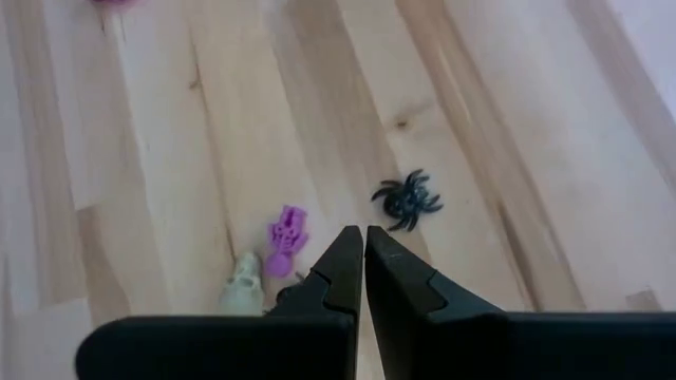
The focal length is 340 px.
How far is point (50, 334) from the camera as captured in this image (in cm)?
17.9

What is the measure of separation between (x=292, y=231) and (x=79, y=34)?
0.186 metres

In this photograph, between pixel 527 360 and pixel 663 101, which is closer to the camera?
pixel 527 360

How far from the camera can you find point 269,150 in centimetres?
18.3

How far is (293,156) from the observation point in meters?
0.180

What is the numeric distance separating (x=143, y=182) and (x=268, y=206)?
2.89 inches

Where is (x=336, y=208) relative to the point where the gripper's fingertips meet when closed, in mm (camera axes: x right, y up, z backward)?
(-11, 8, -64)

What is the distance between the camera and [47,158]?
19.8 centimetres

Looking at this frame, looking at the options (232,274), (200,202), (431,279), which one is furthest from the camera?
(200,202)

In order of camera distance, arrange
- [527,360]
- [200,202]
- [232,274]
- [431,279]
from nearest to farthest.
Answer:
[527,360]
[431,279]
[232,274]
[200,202]

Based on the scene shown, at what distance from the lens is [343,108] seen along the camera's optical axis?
0.182m

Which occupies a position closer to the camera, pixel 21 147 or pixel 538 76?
pixel 538 76

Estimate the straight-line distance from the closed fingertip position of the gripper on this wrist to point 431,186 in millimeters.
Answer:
73

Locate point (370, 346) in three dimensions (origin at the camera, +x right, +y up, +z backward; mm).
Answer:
(16, -74, -160)

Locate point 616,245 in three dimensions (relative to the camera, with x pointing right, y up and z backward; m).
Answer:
(0.128, -0.026, -0.155)

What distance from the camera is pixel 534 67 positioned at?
0.174 metres

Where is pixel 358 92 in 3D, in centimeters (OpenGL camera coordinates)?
(1.2, 5.1, -18.3)

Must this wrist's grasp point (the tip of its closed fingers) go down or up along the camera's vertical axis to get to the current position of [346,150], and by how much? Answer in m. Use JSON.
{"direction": "up", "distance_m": 0.038}

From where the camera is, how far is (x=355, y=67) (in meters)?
0.185

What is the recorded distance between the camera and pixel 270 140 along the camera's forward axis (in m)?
0.183

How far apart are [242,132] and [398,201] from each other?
0.091 meters

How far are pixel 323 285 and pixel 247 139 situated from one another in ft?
0.438

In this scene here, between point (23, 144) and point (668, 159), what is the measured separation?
343 mm

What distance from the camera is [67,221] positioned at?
0.189m

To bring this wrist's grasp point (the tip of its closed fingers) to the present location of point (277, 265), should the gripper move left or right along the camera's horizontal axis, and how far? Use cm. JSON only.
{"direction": "left", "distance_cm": 3.8}

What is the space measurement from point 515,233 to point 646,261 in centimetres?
5.6

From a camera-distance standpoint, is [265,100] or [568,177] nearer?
[568,177]
